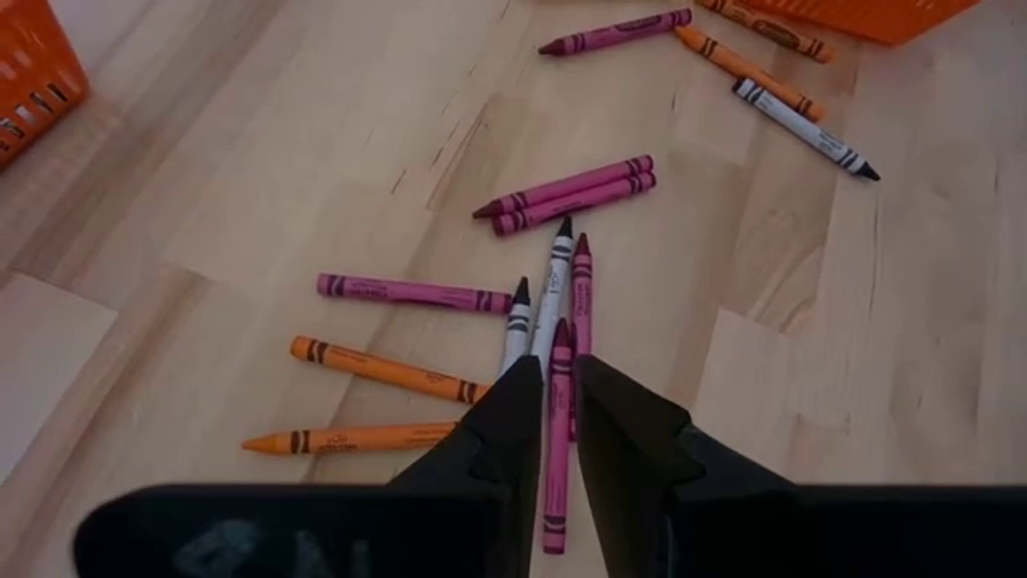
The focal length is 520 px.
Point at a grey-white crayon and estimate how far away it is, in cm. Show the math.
Position in the image: (750, 90)
Edge pixels: (737, 82), (878, 180)
Size in pixels = sqrt((878 - 737)^2 + (180 - 82)^2) = 172 px
Actual size: about 9.2 cm
Depth = focal length * actual size / size in pixels = 520 * 9.2 / 172 = 27.8 cm
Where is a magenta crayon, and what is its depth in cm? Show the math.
Position in the image: (530, 198)
Edge pixels: (472, 214), (652, 161)
Size in pixels = sqrt((652 - 472)^2 + (214 - 161)^2) = 188 px
Actual size: about 9.2 cm
Depth = focal length * actual size / size in pixels = 520 * 9.2 / 188 = 25.4 cm
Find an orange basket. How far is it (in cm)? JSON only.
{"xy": [44, 87], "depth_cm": 20.3}
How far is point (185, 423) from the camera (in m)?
0.193
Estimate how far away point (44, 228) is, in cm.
20.5
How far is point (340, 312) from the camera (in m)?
0.214
